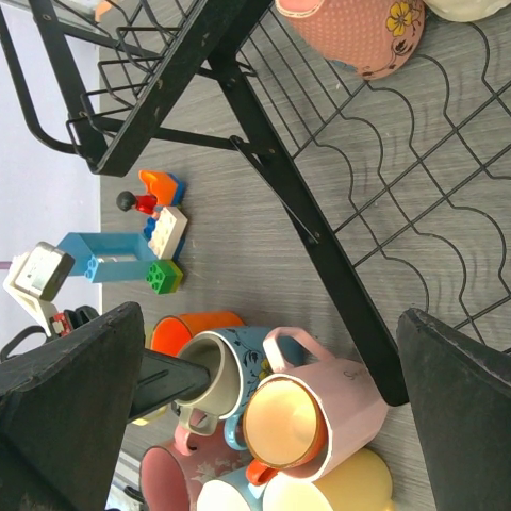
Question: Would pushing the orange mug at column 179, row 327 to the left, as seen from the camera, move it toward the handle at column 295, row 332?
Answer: No.

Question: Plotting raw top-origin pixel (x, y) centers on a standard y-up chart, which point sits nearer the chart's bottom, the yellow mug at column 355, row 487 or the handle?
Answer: The handle.

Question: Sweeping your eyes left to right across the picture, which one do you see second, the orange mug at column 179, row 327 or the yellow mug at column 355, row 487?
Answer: The yellow mug.

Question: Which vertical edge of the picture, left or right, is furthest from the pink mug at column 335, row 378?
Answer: Left.

